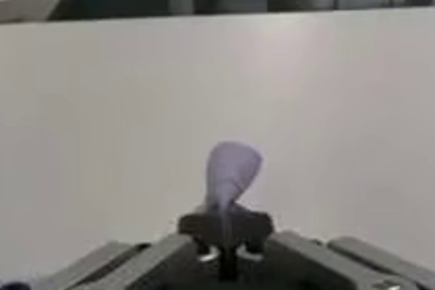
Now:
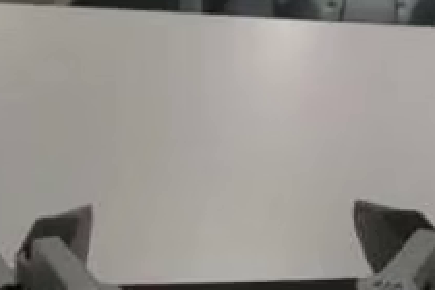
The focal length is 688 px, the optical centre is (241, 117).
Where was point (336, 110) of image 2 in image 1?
[332, 110]
